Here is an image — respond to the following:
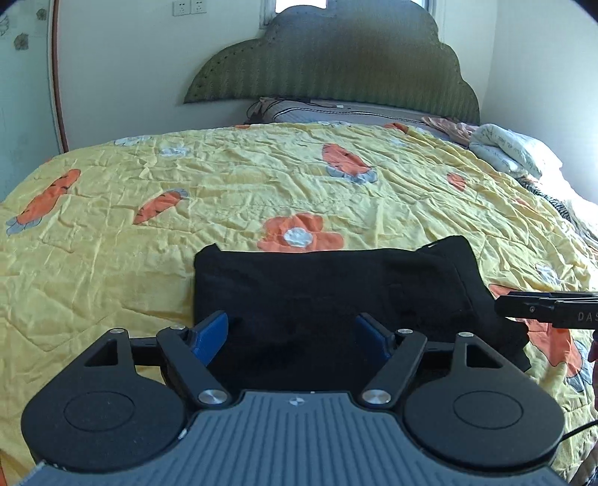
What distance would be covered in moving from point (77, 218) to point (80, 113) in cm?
128.0

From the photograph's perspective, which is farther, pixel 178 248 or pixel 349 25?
pixel 349 25

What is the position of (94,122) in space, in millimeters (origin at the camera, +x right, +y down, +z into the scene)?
(-1071, -683, 1088)

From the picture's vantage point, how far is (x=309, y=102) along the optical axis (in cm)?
125.6

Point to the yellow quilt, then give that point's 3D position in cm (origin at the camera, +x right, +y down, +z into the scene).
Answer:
[187,209], at (-14.5, -5.5, 35.5)

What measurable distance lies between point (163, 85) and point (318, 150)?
1.091 m

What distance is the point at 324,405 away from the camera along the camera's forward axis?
0.059 metres

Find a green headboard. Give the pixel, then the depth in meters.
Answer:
(336,64), 1.275 meters

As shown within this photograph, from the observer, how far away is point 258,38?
3.638 feet

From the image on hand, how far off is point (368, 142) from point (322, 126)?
0.161 m

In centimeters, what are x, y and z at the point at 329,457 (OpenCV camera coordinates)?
(0.7, 4.0, 4.3)

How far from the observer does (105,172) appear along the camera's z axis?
446 millimetres

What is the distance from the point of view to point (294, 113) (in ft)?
3.392

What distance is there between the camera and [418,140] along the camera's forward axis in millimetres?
746

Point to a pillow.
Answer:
(336, 112)

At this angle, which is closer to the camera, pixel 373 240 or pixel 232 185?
pixel 373 240

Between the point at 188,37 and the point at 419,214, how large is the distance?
54.08 inches

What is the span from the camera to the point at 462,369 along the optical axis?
66 mm

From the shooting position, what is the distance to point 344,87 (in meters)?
1.377

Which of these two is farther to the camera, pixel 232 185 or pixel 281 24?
pixel 281 24
